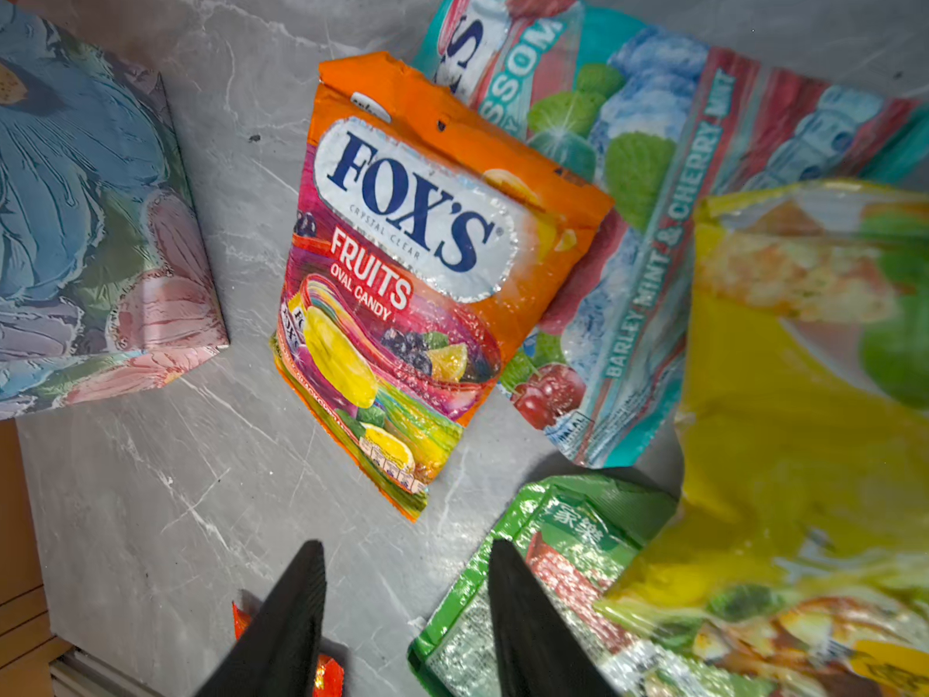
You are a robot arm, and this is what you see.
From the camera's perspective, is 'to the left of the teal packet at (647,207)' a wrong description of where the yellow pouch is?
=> yes
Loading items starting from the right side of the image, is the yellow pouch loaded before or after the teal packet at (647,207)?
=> before
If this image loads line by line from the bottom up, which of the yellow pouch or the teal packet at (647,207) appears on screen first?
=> the yellow pouch
